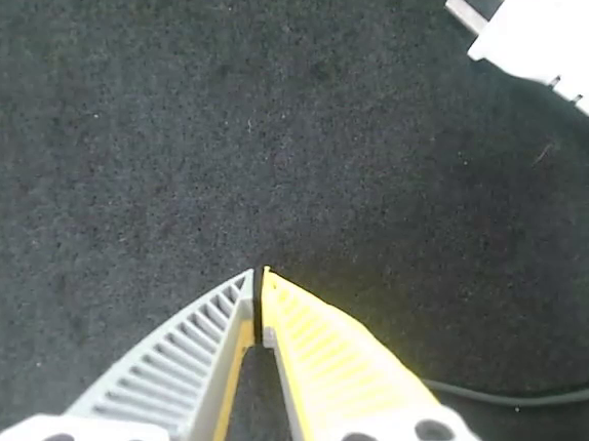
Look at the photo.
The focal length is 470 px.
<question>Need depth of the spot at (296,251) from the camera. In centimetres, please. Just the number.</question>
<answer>13.5</answer>
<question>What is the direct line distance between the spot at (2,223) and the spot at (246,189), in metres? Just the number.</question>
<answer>0.072</answer>
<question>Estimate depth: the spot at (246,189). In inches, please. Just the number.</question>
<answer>5.4</answer>
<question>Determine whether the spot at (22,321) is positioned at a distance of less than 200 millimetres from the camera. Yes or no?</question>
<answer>yes</answer>
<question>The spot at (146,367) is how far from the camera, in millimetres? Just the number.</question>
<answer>89</answer>
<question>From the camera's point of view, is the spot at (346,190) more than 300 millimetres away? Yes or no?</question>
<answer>no</answer>
